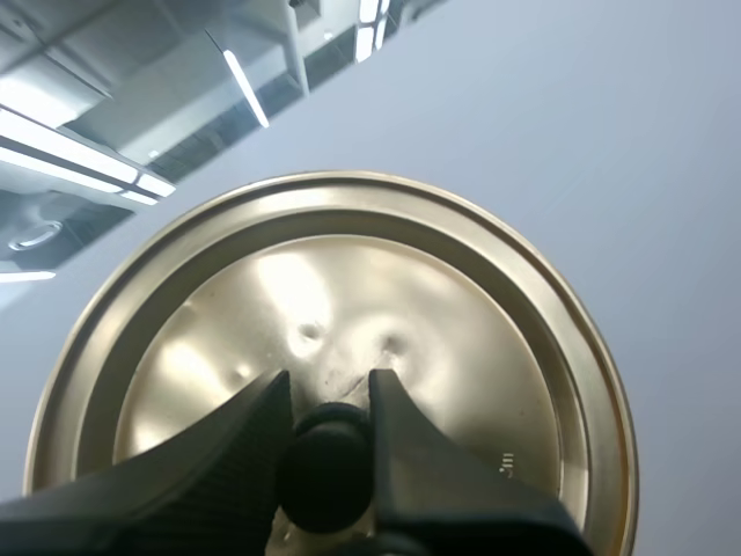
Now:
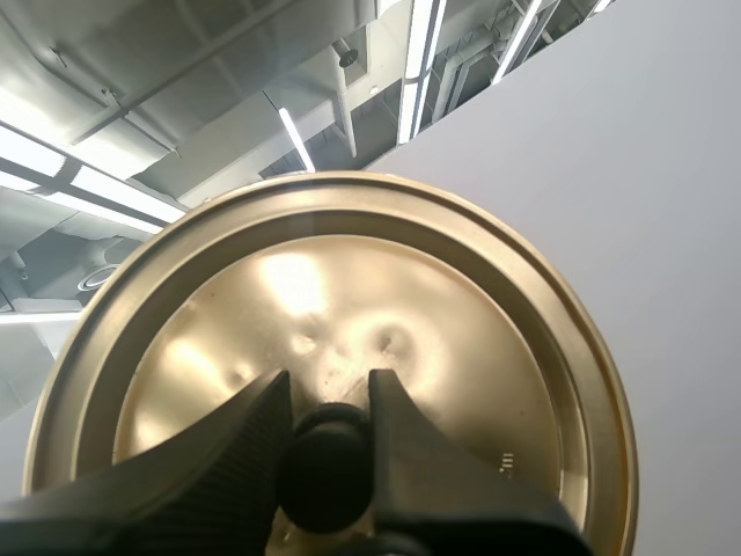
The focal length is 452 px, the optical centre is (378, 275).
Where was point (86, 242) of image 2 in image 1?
[16, 197]
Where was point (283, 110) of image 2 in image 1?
[228, 53]
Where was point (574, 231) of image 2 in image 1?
[528, 174]
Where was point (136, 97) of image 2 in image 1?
[57, 32]
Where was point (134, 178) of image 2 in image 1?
[66, 127]
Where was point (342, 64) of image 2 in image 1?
[292, 3]
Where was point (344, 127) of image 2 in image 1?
[297, 76]
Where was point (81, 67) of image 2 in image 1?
out of view
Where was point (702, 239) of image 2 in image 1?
[652, 182]
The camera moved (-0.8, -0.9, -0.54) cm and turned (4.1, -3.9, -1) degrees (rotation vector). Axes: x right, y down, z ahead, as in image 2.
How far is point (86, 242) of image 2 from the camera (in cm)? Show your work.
Match in image 1: (16, 197)
Lens distortion: small
Without the rotation = (16, 197) rotated by (-4.1, 3.9, 1) degrees = (68, 227)
Parallax in x = 68 - 86 = -18 px
Pixels from centre = 68 - 378 = -310 px
Depth = (focal length * move right - pixels from centre * move ahead) / parallax = (452 * (-0.8) - (-310) * (-0.54)) / (-18) = (-361.6 - 167.4) / (-18) = -529 / (-18) = 29.4 cm
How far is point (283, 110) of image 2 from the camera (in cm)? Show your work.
Match in image 1: (228, 53)
Lens distortion: small
Without the rotation = (228, 53) rotated by (-4.1, 3.9, 1) degrees = (269, 93)
Parallax in y = 93 - 110 = -17 px
Pixels from centre = 93 - 275 = -182 px
Depth = (focal length * move down - pixels from centre * move ahead) / parallax = (452 * (-0.9) - (-182) * (-0.54)) / (-17) = (-406.8 - 98.28) / (-17) = -505.08 / (-17) = 29.7 cm
